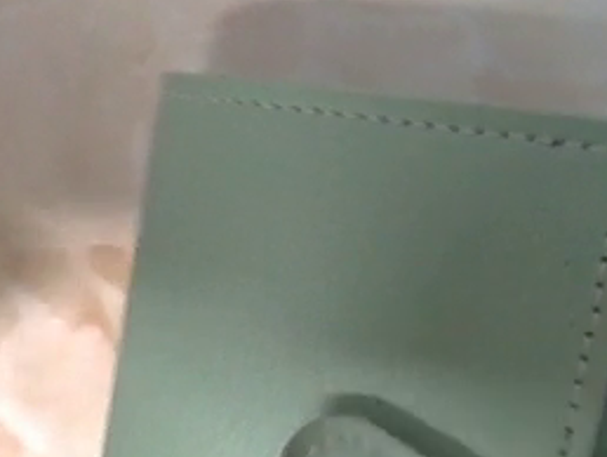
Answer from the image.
[request] What distance separates the spot at (1,90) from the camera?
[reply] 6.9 in
[request] At what distance from the camera does the spot at (43,354) appear?
[reply] 6.9 in
[request] Which is at less depth: the spot at (556,408) or the spot at (215,159)?
[reply] the spot at (556,408)
[request] How far is the spot at (589,142) from where the picture was taken?
[reply] 4.4 in
